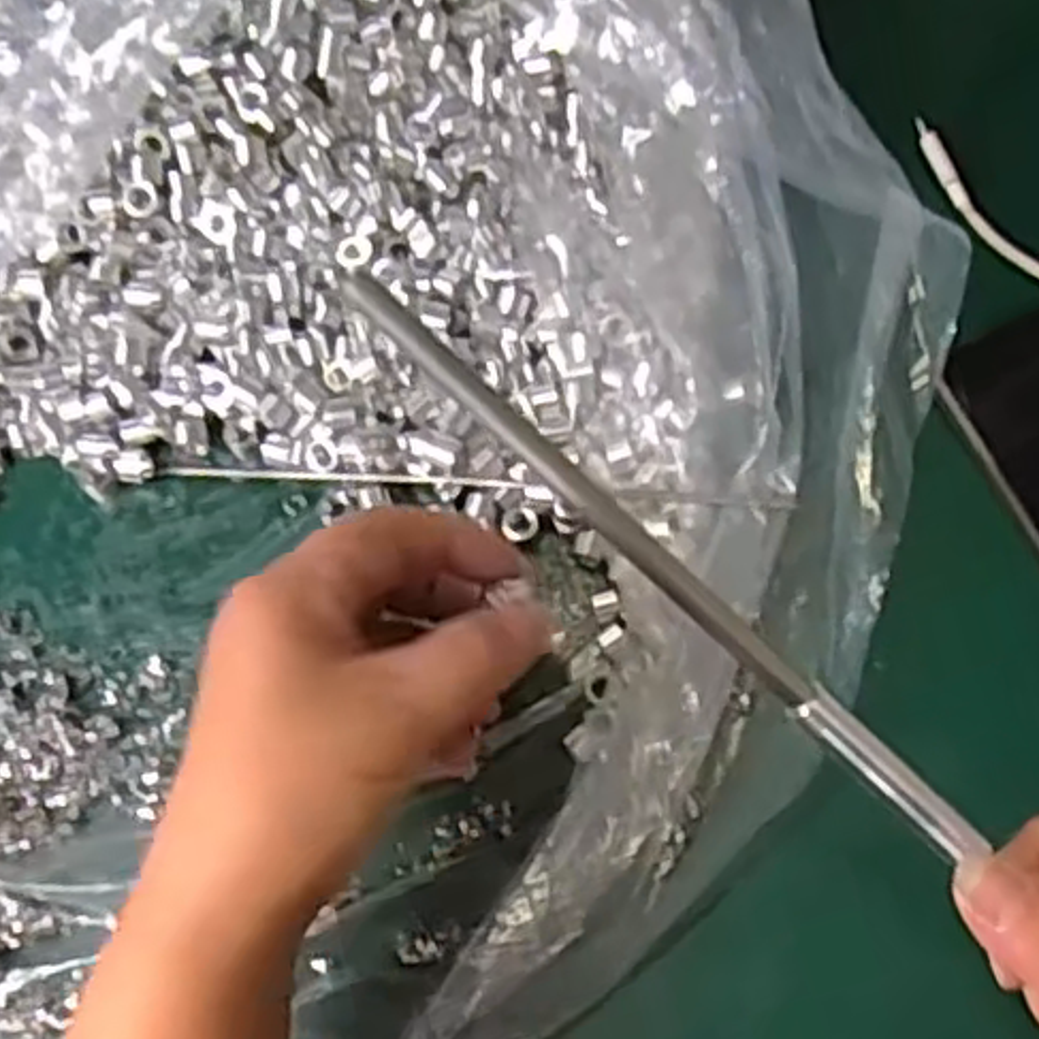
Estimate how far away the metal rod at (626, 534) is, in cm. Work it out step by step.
Edge pixels: (348, 273), (981, 861)
Physical span ≈ 20.5 cm
Span in pixels = √((981 − 348)² + (861 − 273)²) = 864 px
Focal length ≈ 1250 px
Depth = focal length × physical span ÷ span in pixels = 1250 × 20.5 ÷ 864 = 29.7 cm
